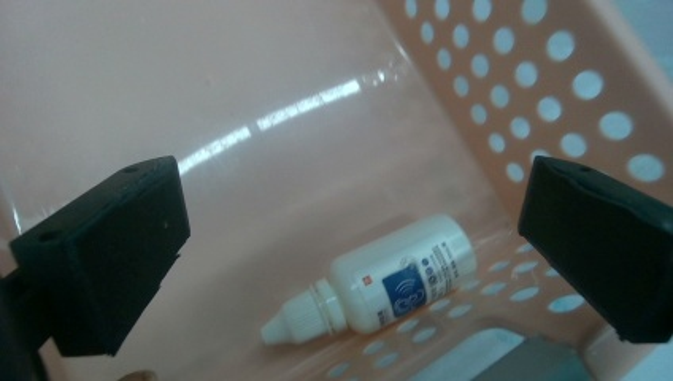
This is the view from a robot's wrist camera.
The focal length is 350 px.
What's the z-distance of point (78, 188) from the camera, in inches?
5.7 inches
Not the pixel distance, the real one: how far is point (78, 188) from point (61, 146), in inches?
0.8 inches
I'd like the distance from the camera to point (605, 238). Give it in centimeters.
6.6 centimeters
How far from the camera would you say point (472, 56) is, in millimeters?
141 millimeters
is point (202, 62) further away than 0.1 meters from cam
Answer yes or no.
Yes
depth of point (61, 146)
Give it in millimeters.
147 millimeters
